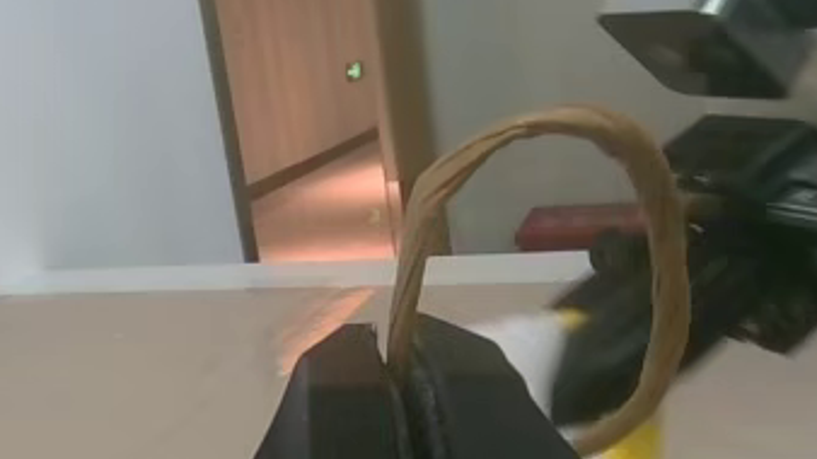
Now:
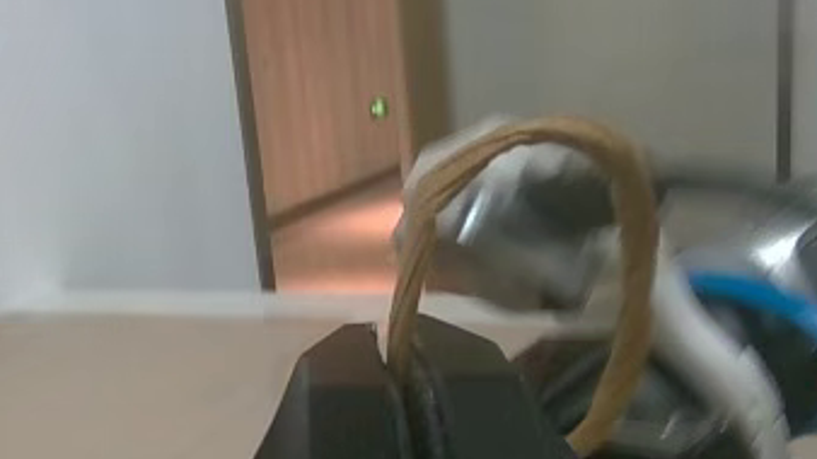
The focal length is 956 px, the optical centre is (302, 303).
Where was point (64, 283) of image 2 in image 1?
[46, 265]
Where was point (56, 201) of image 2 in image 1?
[33, 182]
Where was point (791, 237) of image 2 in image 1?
moved
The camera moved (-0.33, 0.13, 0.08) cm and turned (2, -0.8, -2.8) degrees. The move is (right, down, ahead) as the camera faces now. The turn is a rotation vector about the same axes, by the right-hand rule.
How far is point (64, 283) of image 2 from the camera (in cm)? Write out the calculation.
Match in image 1: (46, 265)
Lens distortion: small
With the camera's turn undone = (46, 265) rotated by (-2, 0.8, 2.8) degrees = (62, 286)
Disparity in y = 286 - 283 = 3 px, too small to triangulate
Estimated depth ≈ 100.6 cm
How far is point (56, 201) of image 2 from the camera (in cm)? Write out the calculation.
Match in image 1: (33, 182)
Lens distortion: small
With the camera's turn undone = (33, 182) rotated by (-2, 0.8, 2.8) degrees = (54, 204)
Disparity in y = 204 - 201 = 3 px, too small to triangulate
Estimated depth ≈ 99.3 cm
